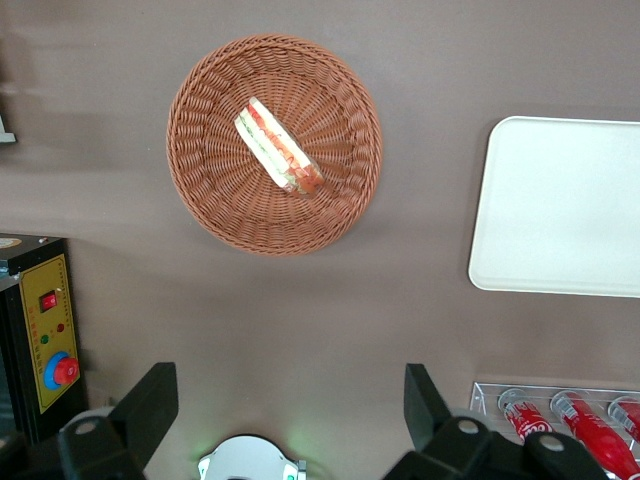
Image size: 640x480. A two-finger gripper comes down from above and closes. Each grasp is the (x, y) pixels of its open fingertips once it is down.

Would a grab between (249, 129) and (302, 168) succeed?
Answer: No

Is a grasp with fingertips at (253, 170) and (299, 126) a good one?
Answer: Yes

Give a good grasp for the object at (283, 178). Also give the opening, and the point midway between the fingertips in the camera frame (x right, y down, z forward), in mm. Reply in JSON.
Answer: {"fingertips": [[256, 168], [295, 127]], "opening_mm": 74, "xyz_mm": [-61, -125, 502]}

